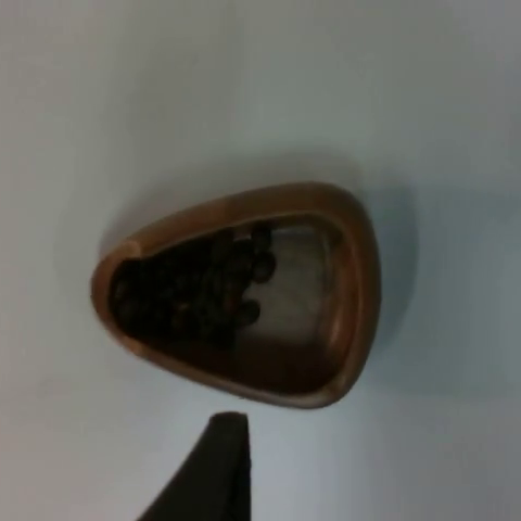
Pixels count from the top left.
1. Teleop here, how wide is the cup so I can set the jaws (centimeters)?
around 6.8cm
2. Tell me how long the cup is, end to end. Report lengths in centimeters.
around 9.6cm
